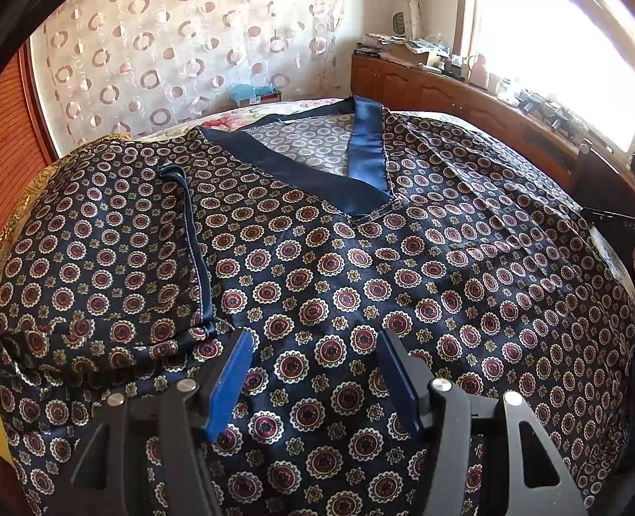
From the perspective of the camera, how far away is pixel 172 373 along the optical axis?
0.336 feet

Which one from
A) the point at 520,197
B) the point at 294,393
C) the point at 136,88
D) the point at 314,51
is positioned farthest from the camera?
the point at 314,51

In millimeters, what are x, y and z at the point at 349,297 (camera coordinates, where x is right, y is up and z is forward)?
(17, -21, 135)

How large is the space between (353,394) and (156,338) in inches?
3.86

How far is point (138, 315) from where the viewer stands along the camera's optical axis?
0.114m

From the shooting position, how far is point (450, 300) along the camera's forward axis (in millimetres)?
134

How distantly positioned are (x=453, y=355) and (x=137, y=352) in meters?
0.156

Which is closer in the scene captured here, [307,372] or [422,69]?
[307,372]

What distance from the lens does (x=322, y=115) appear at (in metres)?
0.315

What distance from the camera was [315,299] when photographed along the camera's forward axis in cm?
13.4

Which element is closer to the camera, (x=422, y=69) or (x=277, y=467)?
(x=277, y=467)

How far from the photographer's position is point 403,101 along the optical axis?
1.469 metres

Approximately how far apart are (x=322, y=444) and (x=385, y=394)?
36 millimetres

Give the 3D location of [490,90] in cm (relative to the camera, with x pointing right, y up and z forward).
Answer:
(102.8, 101.4, 103.6)

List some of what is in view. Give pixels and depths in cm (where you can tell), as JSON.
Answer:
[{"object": "circle-patterned curtain", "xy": [171, 63]}, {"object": "small blue box", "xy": [251, 94], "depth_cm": 150.7}]

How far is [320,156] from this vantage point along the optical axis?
0.775ft

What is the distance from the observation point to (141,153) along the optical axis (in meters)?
0.207

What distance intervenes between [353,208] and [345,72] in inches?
87.07
